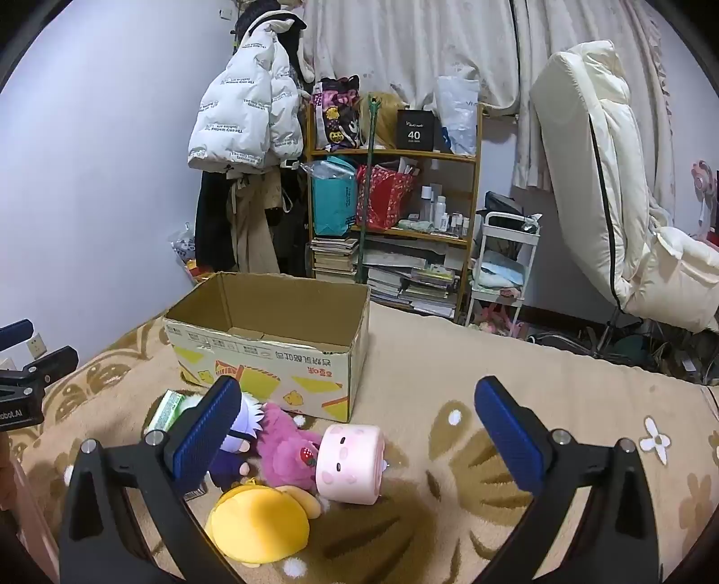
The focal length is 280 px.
closest to cam between the pink cylinder plush seen at (351, 462) and the small white cart seen at (503, 269)? the pink cylinder plush
Distance of the magenta plush seen at (287, 449) from the lens? ~0.228 m
Which sits further from the lens, the yellow plush seen at (260, 526) or the surface at (235, 250)? the surface at (235, 250)
Distance between the small white cart seen at (503, 269) and the magenta plush seen at (287, 449) please ~0.933 m
Could you estimate how far the surface at (442, 215) is from the camera? ~1.063 m
Estimate, in the real 3D scene, the distance from the pink cylinder plush seen at (351, 462) to the surface at (421, 287). ~1.016 m
So how far away from us is the surface at (198, 443) in this picture? ~0.064 m
How much greater is the camera distance to the surface at (421, 287) than to the surface at (504, 259)? ~0.201 m
